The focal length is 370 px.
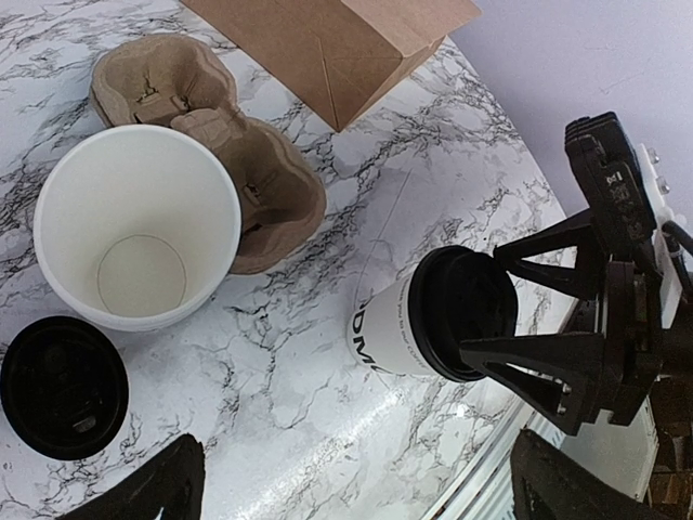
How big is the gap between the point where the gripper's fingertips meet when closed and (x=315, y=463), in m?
0.191

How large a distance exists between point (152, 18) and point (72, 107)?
0.146 m

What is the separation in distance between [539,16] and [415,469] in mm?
742

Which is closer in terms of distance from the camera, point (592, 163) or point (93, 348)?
point (592, 163)

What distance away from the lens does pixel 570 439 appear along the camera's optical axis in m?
0.427

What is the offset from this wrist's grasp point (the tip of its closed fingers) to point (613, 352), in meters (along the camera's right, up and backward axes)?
(0.107, 0.018, -0.030)

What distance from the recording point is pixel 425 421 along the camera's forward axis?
0.313 metres

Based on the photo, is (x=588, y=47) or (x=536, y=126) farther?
(x=536, y=126)

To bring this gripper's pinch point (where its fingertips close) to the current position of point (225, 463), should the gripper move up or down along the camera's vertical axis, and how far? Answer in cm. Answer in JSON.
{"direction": "down", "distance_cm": 8.5}

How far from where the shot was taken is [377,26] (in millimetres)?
263

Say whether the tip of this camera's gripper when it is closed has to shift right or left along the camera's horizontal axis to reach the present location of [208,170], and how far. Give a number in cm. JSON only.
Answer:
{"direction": "left", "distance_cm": 6.7}

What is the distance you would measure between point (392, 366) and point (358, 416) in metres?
0.065

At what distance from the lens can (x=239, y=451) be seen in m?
0.230

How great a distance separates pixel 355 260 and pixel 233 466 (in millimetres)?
200

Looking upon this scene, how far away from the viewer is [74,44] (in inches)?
9.39

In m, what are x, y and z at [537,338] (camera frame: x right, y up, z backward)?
(0.085, -0.033, -0.153)

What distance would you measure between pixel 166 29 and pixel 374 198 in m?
0.291

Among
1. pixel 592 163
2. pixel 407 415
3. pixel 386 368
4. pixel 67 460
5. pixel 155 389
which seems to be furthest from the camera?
pixel 407 415

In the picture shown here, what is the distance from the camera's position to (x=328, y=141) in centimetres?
35.5

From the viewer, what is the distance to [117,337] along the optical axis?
211 millimetres

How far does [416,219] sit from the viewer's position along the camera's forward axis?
382mm

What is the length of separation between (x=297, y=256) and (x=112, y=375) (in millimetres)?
171

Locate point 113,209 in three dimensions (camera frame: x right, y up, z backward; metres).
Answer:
(-0.133, 0.032, -0.171)

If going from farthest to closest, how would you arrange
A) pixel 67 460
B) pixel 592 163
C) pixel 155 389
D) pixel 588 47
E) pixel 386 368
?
pixel 588 47 → pixel 386 368 → pixel 155 389 → pixel 67 460 → pixel 592 163

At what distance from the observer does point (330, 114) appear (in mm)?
350

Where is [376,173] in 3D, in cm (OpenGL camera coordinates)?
(2.4, 9.7, -37.3)

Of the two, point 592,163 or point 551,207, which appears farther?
point 551,207
